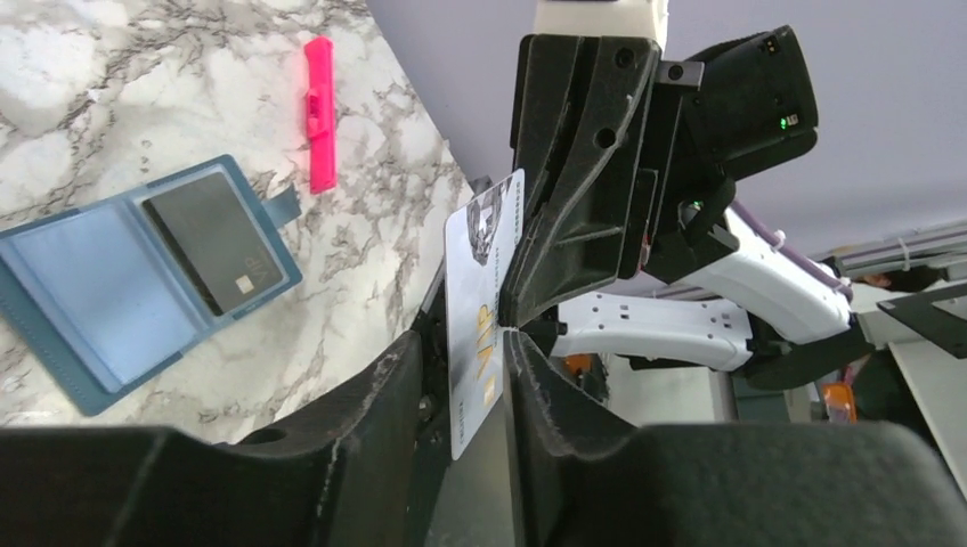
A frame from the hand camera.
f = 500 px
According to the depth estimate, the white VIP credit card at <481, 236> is 144 millimetres from the camera.
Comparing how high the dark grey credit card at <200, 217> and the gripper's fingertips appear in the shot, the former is higher.
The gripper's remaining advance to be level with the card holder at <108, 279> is 101 millimetres.
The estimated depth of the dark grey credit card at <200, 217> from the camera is 323 millimetres.
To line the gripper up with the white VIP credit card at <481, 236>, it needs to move 5 millimetres to the right.
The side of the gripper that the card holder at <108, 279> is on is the left.
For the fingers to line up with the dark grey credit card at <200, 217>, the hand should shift 181 millimetres to the left.
